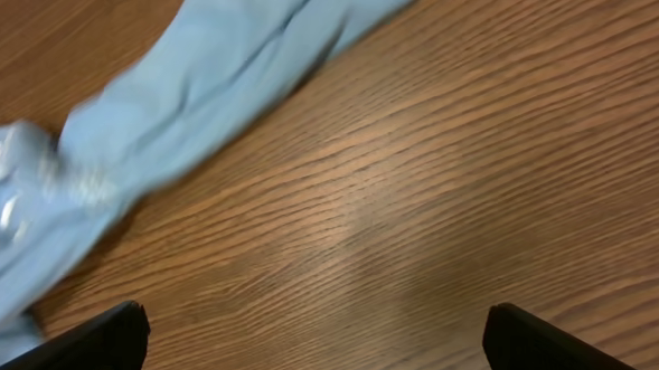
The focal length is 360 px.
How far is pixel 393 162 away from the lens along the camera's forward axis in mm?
265

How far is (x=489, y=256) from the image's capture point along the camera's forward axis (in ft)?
0.814

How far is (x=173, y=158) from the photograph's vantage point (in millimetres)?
301

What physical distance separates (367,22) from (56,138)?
0.300 metres

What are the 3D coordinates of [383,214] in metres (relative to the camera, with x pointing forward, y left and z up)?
(0.264, -0.039, -0.021)

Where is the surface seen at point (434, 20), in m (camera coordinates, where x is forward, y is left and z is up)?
(0.266, -0.076, 0.119)

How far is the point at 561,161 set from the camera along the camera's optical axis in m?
0.243

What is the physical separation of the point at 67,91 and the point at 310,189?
25.4 cm

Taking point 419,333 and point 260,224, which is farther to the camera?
point 260,224

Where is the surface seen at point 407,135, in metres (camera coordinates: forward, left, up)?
(0.264, -0.056, 0.035)

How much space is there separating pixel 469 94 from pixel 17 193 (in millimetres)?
390

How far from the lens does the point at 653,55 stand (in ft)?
0.778

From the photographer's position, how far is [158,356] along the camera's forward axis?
0.957ft

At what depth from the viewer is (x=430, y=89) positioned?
263mm

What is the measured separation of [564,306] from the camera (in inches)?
9.33

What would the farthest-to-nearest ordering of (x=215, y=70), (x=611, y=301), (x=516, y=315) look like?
(x=215, y=70) > (x=611, y=301) > (x=516, y=315)

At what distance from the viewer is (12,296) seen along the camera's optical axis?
1.033 feet

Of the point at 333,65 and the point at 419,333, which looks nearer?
the point at 419,333

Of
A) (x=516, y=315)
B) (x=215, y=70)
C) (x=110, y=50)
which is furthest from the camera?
(x=110, y=50)

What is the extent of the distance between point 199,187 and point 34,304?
0.201m

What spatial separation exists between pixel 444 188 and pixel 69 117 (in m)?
0.329

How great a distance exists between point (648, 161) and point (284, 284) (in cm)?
25.4
